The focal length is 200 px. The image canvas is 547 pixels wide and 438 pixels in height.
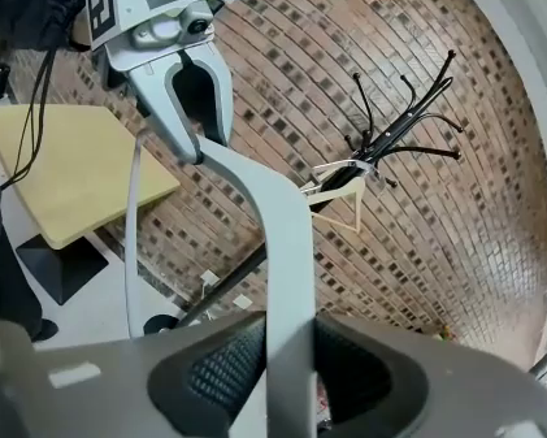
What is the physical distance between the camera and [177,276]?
3.608ft

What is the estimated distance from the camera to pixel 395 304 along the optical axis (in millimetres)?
1002

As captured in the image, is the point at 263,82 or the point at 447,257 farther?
the point at 447,257

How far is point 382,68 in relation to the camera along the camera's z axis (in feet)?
1.939

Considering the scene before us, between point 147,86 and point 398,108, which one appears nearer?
point 147,86

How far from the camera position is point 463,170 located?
67.7cm

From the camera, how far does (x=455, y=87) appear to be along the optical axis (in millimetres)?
551

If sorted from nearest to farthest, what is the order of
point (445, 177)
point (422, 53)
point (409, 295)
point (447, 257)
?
1. point (422, 53)
2. point (445, 177)
3. point (447, 257)
4. point (409, 295)

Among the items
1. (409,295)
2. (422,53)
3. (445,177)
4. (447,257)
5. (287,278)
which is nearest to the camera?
(287,278)

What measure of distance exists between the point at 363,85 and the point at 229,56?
0.541 meters

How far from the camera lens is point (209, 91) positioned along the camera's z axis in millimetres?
178

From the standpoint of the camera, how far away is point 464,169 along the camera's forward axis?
0.674 m

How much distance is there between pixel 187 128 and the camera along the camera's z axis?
0.518 ft

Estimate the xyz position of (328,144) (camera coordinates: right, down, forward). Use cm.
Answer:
(21.5, -29.7, 74.0)

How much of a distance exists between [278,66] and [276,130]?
25.3 cm

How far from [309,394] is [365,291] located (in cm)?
107.1

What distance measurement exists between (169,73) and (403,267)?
115.3 centimetres

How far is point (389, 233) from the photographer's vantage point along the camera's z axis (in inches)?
33.17

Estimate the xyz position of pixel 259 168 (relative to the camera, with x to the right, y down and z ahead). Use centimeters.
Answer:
(-1.0, -3.6, 13.6)

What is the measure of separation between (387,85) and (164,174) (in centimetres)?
101.4

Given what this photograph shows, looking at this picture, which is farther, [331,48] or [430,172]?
[430,172]

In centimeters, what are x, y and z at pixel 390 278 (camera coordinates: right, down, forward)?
(62.8, 32.7, 93.6)

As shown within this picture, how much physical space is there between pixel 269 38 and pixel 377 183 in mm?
741
